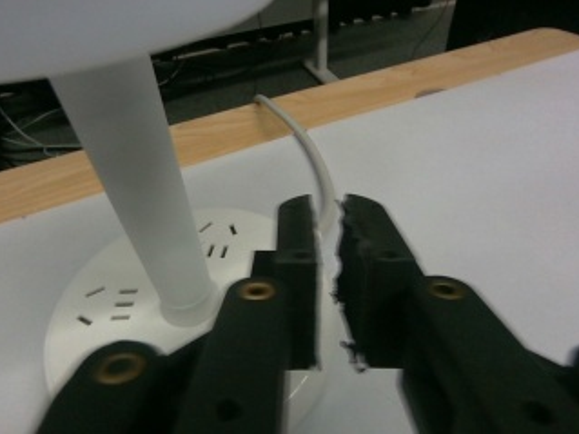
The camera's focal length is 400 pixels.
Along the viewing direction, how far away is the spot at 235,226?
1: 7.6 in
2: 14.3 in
1

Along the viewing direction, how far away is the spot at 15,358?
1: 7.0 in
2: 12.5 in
1

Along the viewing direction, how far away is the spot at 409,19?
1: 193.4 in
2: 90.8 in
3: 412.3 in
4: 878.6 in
2

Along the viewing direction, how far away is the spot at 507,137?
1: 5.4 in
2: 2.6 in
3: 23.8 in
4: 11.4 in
4

